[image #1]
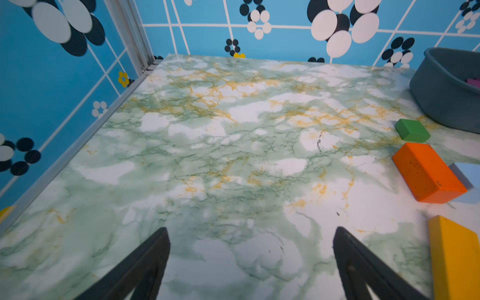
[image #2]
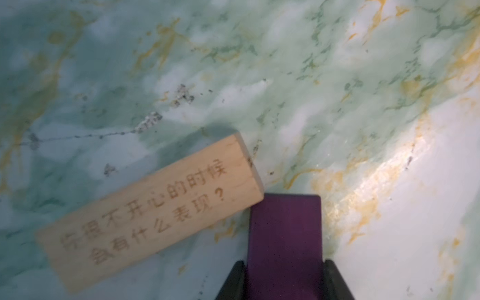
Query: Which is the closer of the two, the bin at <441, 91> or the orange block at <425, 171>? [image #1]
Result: The orange block.
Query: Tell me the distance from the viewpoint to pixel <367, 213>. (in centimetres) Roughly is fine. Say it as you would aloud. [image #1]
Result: Eighteen centimetres.
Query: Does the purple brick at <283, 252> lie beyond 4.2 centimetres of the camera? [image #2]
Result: Yep.
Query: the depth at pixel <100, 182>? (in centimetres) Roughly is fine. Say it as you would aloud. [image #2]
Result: Ten centimetres.
